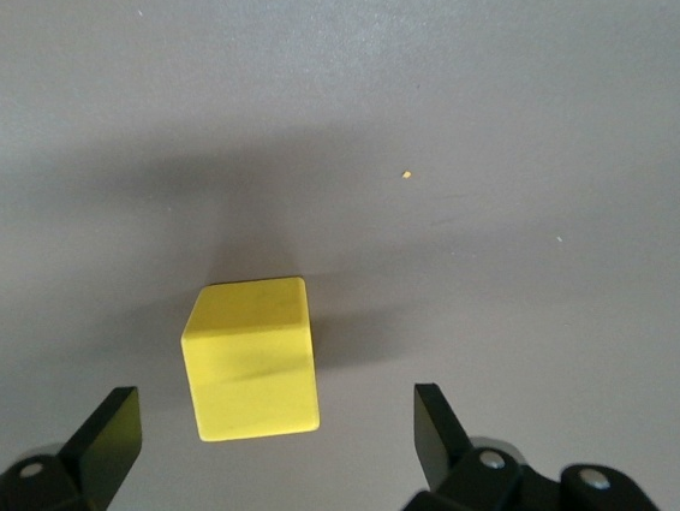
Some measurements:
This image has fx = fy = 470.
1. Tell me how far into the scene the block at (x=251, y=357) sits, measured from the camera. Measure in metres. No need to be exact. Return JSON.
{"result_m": 0.19}
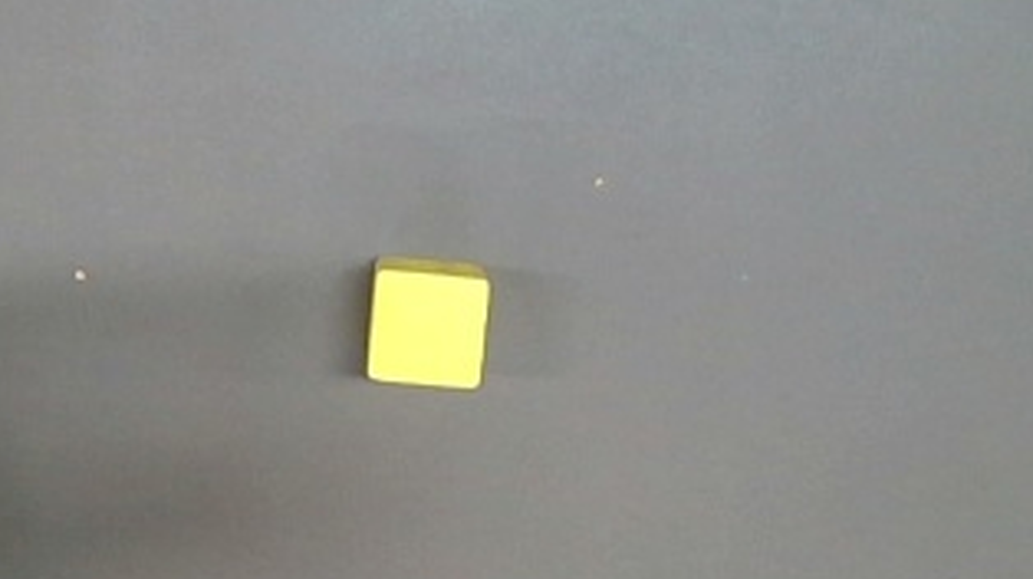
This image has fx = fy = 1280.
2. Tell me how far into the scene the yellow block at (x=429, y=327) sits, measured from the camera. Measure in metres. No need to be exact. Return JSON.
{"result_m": 0.56}
